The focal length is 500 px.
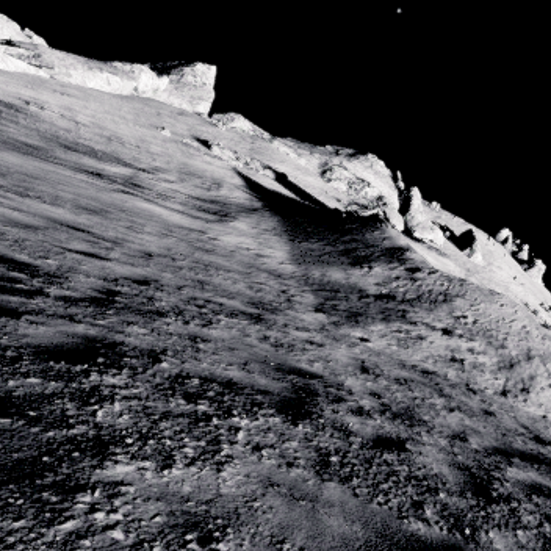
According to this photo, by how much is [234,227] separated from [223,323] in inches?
521

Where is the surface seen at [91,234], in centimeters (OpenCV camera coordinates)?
(-363, -77, 1041)

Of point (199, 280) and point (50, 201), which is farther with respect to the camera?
point (50, 201)

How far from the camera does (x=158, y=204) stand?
62.4 ft

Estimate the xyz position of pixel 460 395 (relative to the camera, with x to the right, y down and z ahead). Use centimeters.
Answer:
(412, 267, 1060)

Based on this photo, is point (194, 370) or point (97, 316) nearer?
point (194, 370)

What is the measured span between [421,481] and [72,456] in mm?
3169

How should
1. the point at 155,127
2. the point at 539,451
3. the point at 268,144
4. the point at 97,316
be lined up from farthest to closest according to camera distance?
the point at 268,144 → the point at 155,127 → the point at 539,451 → the point at 97,316

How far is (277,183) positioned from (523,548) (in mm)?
36787

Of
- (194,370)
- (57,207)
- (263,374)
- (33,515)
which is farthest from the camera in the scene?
(57,207)

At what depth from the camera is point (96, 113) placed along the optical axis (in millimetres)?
32505

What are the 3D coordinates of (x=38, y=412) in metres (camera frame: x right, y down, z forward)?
(-1.38, 0.82, 2.98)

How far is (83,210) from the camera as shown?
12242 mm

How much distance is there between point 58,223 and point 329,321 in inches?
247

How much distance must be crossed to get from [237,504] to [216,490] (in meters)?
0.15

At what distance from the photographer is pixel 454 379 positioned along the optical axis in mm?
12159

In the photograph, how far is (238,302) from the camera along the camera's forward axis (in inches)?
393

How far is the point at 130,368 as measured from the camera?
14.2 ft

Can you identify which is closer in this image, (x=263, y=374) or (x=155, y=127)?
(x=263, y=374)

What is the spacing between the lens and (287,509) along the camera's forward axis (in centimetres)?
295

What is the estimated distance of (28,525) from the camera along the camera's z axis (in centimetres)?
202

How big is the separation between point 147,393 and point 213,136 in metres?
41.2

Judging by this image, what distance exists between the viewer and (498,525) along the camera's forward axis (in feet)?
13.3
